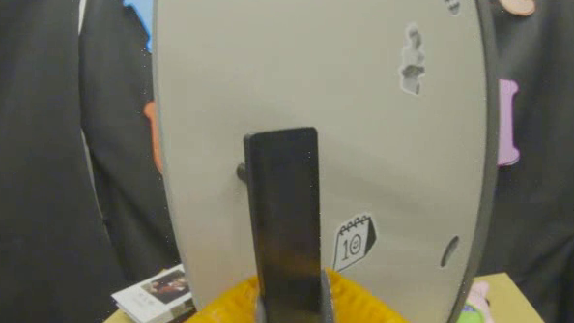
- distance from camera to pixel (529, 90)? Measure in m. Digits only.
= 0.721
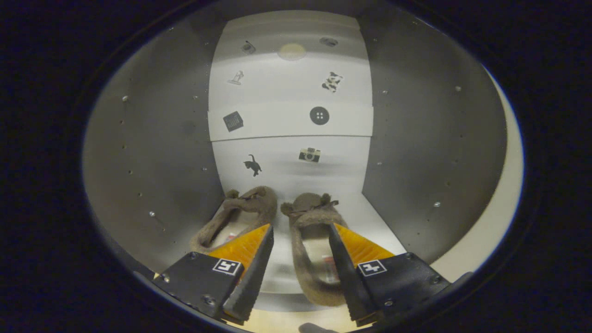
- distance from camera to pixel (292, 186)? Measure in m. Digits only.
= 0.315
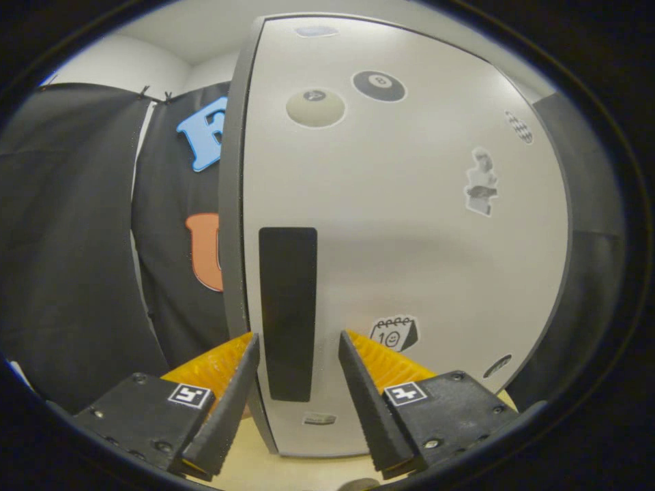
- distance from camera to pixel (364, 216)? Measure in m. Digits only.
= 0.148
